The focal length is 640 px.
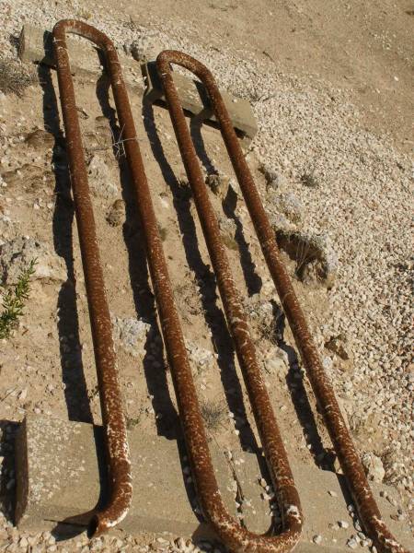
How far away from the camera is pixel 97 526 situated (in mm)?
3820

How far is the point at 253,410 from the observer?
5211 mm

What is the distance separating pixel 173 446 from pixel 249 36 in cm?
927

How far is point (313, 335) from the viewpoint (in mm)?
6695

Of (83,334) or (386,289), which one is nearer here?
(83,334)

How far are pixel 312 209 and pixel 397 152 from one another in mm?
2957

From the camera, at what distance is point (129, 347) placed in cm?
555

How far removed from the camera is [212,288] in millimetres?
6523

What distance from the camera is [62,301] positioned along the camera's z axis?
5.66 meters

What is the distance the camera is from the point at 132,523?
4.27 meters

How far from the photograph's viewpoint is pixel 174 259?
667 centimetres

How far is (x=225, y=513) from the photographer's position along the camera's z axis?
4270 mm

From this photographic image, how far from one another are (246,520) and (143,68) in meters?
6.30

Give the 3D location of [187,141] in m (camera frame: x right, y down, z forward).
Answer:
(-0.23, -1.56, 7.38)

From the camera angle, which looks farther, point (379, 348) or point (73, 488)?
point (379, 348)

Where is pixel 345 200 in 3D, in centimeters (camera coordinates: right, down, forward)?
(189, -104, 872)

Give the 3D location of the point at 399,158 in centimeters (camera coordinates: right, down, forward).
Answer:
(309, -188, 1024)

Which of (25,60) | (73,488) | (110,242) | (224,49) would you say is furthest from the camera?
(224,49)

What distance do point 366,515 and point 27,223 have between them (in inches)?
156

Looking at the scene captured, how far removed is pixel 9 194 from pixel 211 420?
3.01 m

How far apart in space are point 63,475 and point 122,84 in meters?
5.11

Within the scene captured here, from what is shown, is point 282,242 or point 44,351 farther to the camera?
point 282,242

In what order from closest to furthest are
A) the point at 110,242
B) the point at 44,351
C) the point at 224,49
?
1. the point at 44,351
2. the point at 110,242
3. the point at 224,49
